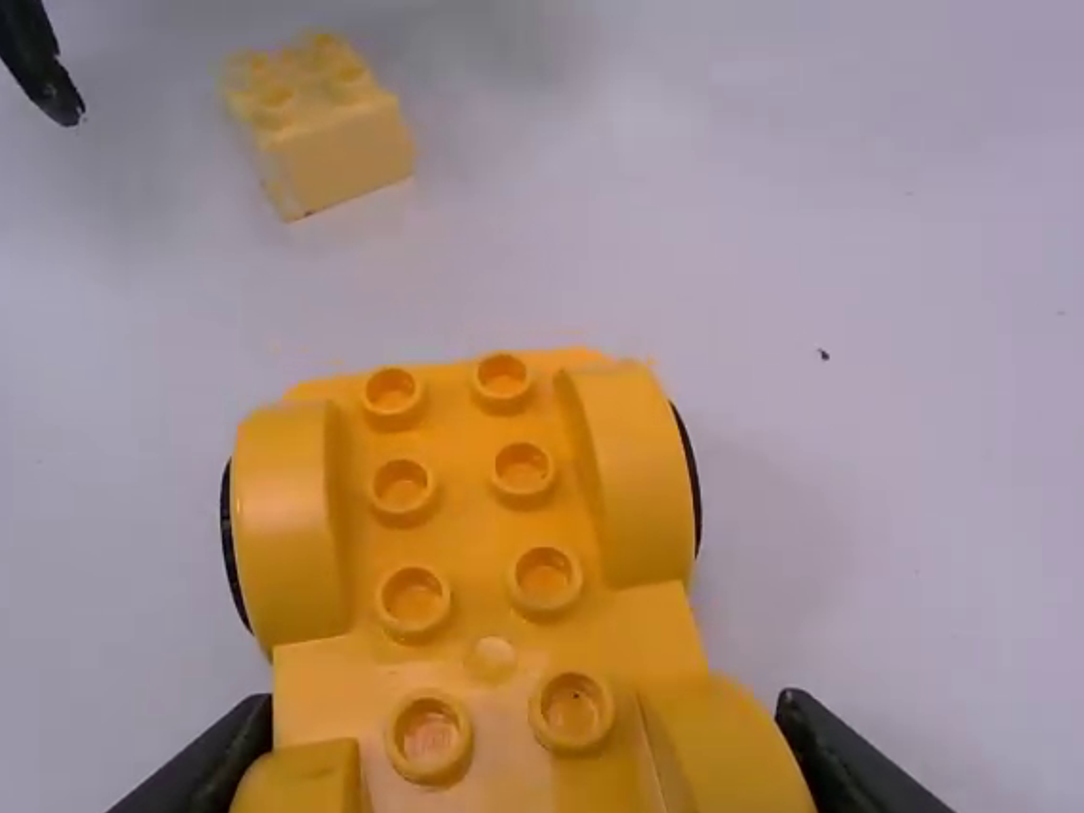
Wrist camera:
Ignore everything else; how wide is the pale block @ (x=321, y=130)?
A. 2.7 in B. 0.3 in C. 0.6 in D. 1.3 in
D. 1.3 in

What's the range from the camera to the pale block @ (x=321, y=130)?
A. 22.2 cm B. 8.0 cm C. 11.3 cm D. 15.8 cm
D. 15.8 cm

